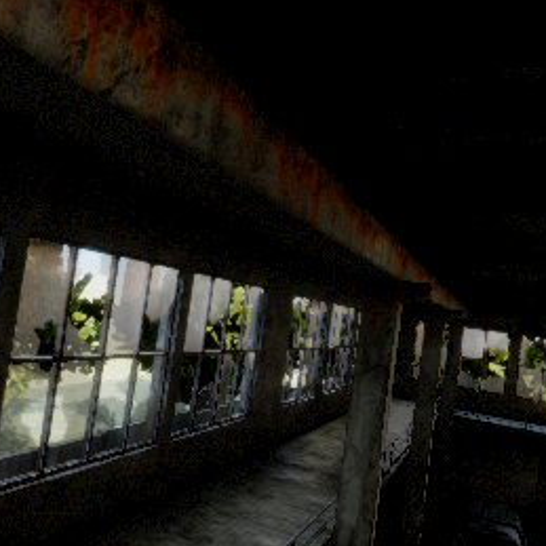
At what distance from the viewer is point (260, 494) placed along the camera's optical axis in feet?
38.3

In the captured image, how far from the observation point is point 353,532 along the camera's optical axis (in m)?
9.36

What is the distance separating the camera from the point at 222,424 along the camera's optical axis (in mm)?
12362

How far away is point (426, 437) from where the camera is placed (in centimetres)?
1792

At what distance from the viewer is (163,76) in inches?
98.7

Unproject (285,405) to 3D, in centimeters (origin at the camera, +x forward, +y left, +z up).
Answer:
(1622, -18, -309)

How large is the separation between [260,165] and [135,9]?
4.86 ft

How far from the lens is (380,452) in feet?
31.2

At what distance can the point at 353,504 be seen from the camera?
370 inches

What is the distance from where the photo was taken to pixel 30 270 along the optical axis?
2094cm

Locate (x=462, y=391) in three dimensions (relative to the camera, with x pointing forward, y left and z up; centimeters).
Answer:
(3065, -780, -496)

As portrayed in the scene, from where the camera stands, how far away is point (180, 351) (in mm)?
10125

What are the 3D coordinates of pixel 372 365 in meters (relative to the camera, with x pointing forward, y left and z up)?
(9.47, -1.26, -1.23)
